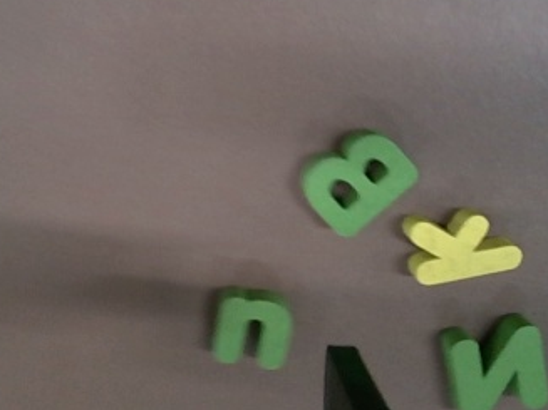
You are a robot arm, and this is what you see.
Query: Give me the depth of the spot at pixel [460, 189]. Tell me briefly.
Result: It's roughly 21.5 cm from the lens.
Query: is the spot at pixel [411, 208] closer than 10 cm to the camera
Result: no
Query: Which of the spot at pixel [245, 285] and the spot at pixel [361, 369] is at the front, depth-wise? Tell me briefly.
Result: The spot at pixel [361, 369], it seems.
Query: What's the spatial distance between the spot at pixel [168, 305] and the spot at pixel [108, 260]? Tell me briefly.
Result: The distance is about 2.5 cm.
Query: What's the camera's distance to the spot at pixel [56, 290]? Tell me briefly.
Result: The spot at pixel [56, 290] sits about 20.9 cm away.
Query: distance from camera to the spot at pixel [108, 260]? Tell me briefly.
Result: Estimated at 20.8 cm.
